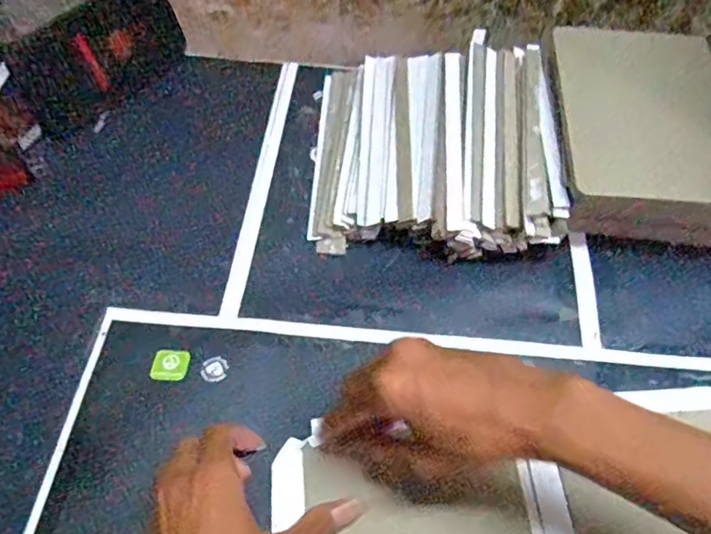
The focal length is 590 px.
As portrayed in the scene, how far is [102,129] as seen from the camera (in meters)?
0.577

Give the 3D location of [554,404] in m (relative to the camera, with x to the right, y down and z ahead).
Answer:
(0.106, 0.073, 0.304)

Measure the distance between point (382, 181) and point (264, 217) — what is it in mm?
107

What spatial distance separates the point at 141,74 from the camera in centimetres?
61.1

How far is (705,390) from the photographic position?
422mm

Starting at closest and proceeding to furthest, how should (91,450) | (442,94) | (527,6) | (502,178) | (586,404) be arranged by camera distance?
1. (586,404)
2. (91,450)
3. (502,178)
4. (442,94)
5. (527,6)

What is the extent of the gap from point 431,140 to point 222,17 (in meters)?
0.318

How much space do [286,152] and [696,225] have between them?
1.198ft

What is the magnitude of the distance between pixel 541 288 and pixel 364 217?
0.155 metres

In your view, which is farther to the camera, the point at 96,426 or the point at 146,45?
the point at 146,45

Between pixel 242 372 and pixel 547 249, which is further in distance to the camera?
pixel 547 249

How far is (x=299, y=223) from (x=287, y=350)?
4.85 inches

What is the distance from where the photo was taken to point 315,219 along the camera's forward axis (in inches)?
20.08

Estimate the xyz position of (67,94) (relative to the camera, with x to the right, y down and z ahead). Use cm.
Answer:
(-26.8, -15.9, 57.4)

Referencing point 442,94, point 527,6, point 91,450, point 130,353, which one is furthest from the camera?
point 527,6

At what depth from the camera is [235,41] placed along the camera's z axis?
711 mm

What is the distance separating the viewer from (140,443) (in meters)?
0.394

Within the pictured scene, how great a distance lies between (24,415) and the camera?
414mm

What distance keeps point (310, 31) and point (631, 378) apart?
0.513 metres

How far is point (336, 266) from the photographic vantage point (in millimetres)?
492

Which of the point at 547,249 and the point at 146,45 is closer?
the point at 547,249

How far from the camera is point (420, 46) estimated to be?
697mm

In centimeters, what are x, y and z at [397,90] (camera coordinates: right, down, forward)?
(4.1, -16.9, 58.4)
